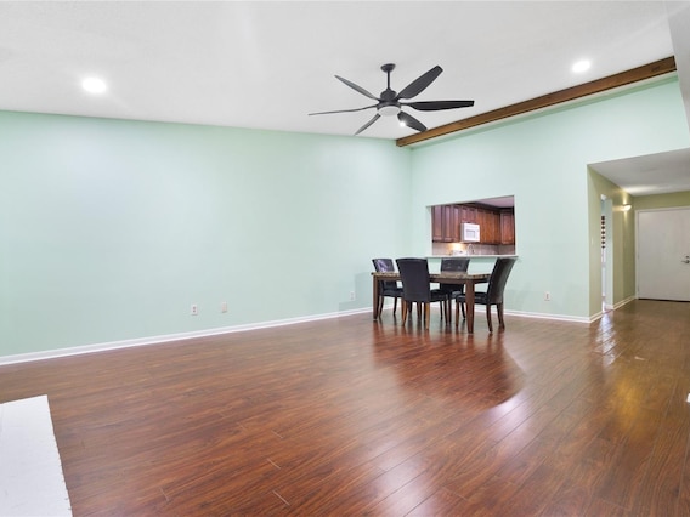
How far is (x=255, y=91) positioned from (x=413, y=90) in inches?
66.2

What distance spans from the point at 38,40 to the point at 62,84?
644 mm

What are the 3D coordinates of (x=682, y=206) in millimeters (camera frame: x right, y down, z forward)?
(6710, -1029, 7362)

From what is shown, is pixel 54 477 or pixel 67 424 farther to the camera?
pixel 67 424

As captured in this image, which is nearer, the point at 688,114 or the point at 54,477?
the point at 54,477

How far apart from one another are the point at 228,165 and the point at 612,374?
183 inches

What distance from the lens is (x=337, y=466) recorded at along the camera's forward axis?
168 cm

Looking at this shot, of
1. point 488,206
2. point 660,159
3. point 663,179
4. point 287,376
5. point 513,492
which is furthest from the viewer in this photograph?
point 488,206

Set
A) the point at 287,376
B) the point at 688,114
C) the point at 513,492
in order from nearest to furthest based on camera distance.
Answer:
the point at 513,492
the point at 287,376
the point at 688,114

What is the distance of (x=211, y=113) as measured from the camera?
168 inches

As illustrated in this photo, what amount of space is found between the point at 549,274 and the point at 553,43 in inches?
123

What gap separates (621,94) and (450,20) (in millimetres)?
3128

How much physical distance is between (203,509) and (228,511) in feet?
0.35

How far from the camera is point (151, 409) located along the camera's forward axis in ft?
7.75

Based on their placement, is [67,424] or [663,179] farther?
[663,179]

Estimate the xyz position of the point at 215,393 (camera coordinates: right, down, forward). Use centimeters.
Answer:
(-94, 98, 261)

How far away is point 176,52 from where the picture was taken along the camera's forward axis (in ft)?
9.83

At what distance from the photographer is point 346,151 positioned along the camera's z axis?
594 cm

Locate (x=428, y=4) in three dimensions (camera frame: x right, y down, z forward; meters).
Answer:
(0.61, -1.86, 2.67)

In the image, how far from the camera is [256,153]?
502 cm

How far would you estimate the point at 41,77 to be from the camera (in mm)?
3120

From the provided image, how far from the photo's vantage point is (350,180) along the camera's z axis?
19.7ft

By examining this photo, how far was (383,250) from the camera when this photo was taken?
21.1 ft
